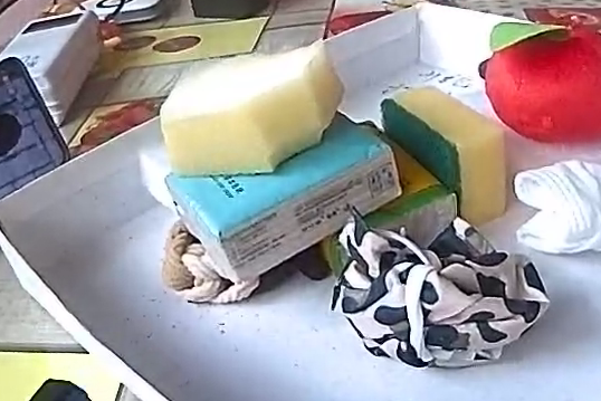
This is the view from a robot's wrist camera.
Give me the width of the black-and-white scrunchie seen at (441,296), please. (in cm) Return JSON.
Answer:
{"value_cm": 6.8}
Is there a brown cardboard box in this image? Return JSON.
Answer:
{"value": false}
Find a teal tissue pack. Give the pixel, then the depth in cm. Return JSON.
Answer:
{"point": [285, 190], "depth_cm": 23.1}
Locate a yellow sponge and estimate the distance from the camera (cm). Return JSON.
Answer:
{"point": [248, 106], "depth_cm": 22.5}
